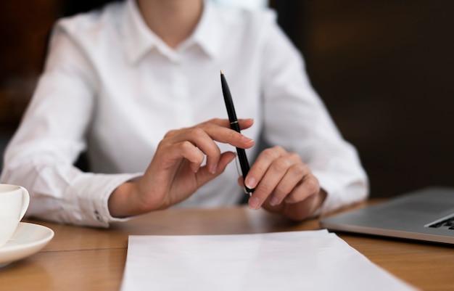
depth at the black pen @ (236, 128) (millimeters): 857
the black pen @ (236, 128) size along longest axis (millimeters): 135
